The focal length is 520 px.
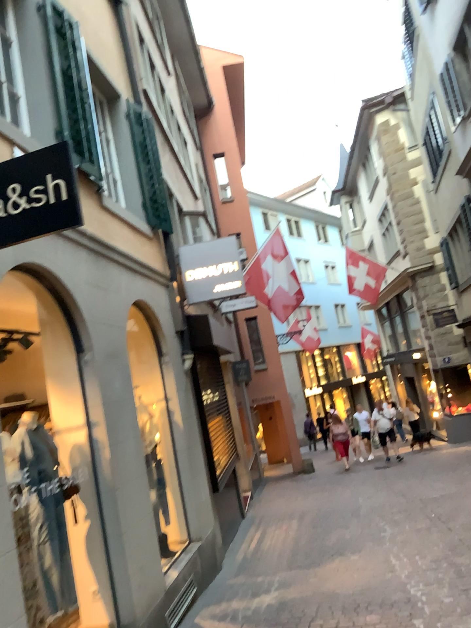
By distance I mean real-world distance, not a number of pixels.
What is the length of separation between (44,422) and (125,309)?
1.31 m

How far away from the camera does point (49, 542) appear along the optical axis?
3.39 meters

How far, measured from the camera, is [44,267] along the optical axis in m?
3.67

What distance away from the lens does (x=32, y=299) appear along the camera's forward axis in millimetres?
4062

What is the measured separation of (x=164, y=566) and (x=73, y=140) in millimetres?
3713

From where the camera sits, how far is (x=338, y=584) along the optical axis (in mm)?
4555

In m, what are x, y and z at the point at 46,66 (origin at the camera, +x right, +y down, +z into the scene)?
(-1.58, -2.03, 4.41)

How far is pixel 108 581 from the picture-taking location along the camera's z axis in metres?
3.83

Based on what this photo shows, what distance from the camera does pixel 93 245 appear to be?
14.5 ft

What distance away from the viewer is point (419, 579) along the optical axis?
4387 mm

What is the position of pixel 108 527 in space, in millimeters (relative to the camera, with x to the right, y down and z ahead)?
(-928, 1616, 3852)

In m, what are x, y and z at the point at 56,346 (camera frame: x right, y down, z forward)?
(-1.39, 0.30, 4.09)

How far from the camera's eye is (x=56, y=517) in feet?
11.3

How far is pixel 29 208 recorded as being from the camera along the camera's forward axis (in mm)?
2334

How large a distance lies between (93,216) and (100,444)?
196 cm
